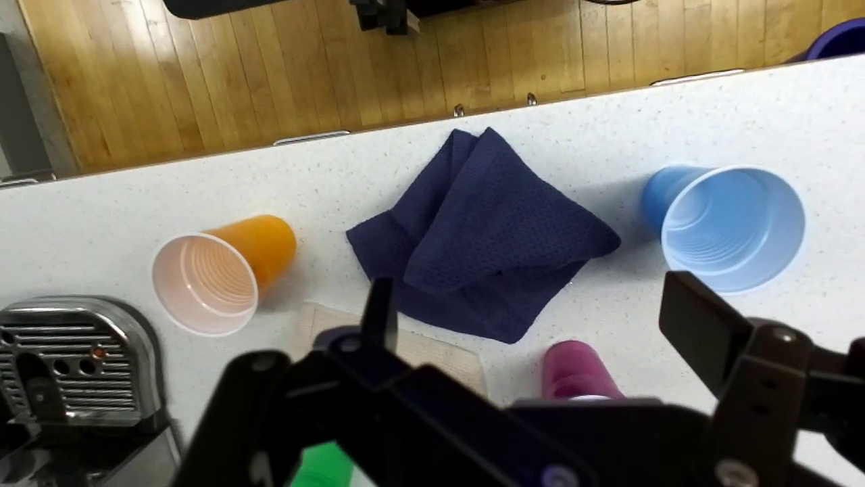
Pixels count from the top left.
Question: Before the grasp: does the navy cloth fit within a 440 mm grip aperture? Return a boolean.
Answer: True

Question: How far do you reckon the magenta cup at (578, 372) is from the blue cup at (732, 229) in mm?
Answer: Approximately 173 mm

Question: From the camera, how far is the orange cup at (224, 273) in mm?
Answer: Approximately 466 mm

